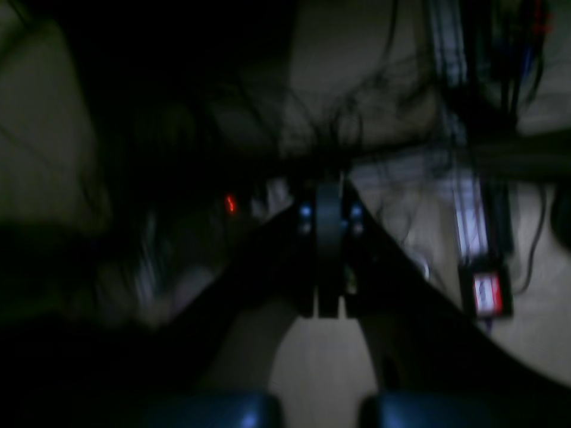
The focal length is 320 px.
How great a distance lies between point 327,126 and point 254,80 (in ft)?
0.36

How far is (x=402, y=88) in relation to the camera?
1.227 ft

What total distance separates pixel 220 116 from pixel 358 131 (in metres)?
0.18

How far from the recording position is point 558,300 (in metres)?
0.37

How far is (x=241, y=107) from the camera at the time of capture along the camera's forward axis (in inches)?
16.85

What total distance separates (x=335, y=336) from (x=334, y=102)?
302 millimetres

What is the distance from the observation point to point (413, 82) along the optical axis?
36.8cm

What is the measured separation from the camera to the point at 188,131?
452mm

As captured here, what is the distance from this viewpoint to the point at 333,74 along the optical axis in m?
0.39

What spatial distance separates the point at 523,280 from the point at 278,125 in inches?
14.64

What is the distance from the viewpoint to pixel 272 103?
418mm

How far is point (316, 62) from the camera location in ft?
1.30

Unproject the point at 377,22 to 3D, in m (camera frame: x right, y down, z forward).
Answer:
(0.109, -0.224, 0.369)

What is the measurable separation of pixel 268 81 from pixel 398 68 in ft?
0.53

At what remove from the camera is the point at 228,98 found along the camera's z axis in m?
0.43

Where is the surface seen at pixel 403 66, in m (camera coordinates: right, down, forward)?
(0.140, -0.175, 0.369)

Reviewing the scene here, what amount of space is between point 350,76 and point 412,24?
0.09 m

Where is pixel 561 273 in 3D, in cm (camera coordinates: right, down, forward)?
(34.7, 7.5, 36.3)
